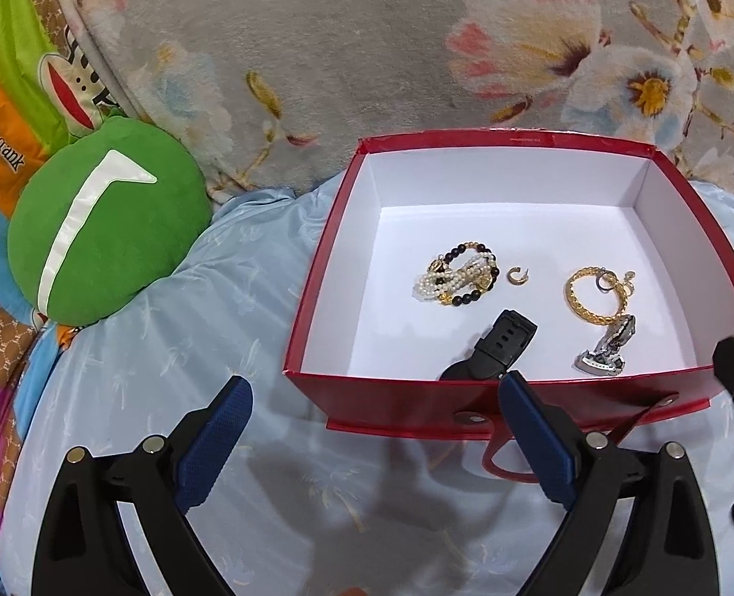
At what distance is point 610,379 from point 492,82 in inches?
12.33

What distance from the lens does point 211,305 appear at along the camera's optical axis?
1.035 feet

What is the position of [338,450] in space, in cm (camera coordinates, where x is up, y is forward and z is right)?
(-10.5, 20.2, -2.0)

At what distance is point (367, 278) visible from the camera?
0.290m

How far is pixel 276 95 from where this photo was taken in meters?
0.310

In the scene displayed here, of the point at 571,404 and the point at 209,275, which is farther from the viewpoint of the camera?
the point at 209,275

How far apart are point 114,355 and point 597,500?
43.3 centimetres

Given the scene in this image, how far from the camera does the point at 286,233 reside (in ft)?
1.093

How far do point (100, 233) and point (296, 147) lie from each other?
296 mm

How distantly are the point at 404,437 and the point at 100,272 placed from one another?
1.388 ft

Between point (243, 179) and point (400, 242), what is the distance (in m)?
0.273

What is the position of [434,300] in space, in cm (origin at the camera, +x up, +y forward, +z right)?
(-0.2, 26.1, 5.6)

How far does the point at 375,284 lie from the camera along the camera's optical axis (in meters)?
0.284

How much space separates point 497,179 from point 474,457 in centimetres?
25.8

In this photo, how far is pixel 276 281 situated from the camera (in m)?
0.308

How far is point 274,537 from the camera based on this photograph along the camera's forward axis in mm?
160

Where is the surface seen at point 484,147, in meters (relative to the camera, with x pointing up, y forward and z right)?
(0.142, 0.267, 0.112)

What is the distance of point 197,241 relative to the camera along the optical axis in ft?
1.334

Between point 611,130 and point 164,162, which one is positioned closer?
point 611,130

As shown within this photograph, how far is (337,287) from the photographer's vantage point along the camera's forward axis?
22.1 centimetres

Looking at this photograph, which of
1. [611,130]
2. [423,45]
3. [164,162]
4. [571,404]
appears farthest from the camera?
[164,162]

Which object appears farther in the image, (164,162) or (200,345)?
(164,162)

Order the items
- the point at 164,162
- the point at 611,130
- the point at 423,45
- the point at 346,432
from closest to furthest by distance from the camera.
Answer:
1. the point at 346,432
2. the point at 423,45
3. the point at 611,130
4. the point at 164,162
